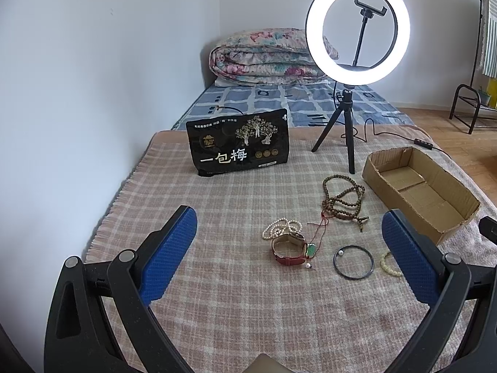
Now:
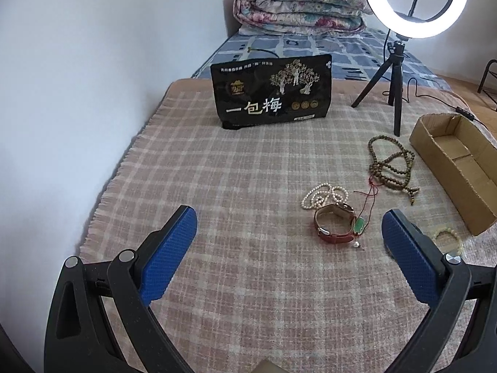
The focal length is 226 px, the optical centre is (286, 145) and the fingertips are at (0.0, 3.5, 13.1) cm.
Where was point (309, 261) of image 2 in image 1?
[268, 280]
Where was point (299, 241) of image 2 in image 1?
[260, 264]
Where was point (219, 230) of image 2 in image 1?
[196, 257]
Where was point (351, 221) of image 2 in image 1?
[302, 247]
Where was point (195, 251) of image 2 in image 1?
[177, 273]
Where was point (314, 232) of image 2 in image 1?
[272, 257]
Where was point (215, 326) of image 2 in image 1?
[192, 331]
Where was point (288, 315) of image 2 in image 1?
[251, 322]
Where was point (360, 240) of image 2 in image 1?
[312, 262]
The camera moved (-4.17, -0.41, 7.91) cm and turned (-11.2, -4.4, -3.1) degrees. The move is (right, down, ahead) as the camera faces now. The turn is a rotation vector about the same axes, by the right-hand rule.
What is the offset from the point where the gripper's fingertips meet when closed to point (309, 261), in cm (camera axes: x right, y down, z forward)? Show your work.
Match in image 1: (268, 280)
Lens distortion: too large to triangulate
Depth ≈ 25.9 cm
Right of the camera ≈ 2.9 cm
Down from the camera ≈ 14.8 cm
From the fingertips = (right, down, depth) - fingertips = (2.9, 14.8, 25.9) - (0.0, 3.5, 13.1) = (2.9, 11.3, 12.8) cm
Between the fingers? no
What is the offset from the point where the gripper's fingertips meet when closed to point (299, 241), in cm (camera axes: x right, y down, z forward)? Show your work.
Match in image 1: (260, 264)
Lens distortion: too large to triangulate
Depth ≈ 28.0 cm
Right of the camera ≈ 1.7 cm
Down from the camera ≈ 12.8 cm
From the fingertips = (right, down, depth) - fingertips = (1.7, 12.8, 28.0) - (0.0, 3.5, 13.1) = (1.7, 9.3, 14.9) cm
Between the fingers? no
